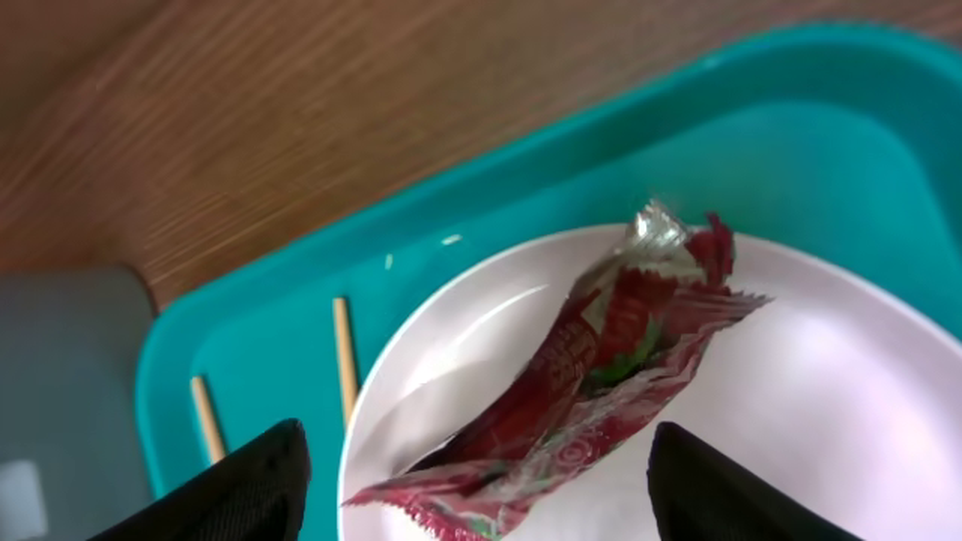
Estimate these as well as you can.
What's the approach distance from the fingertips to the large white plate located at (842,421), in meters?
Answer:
Roughly 0.027 meters.
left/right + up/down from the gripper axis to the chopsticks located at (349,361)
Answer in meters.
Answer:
It's 0.048 meters left and 0.036 meters down in the gripper's frame.
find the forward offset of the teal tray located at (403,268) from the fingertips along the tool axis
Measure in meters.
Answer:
Around 0.087 meters forward.
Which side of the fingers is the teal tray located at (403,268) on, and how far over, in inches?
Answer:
1.0 inches left, approximately.
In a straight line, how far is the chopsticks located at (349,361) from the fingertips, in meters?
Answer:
About 0.099 meters straight-line.
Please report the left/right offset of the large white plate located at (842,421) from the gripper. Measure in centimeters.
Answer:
Maybe 9.6 centimeters right.
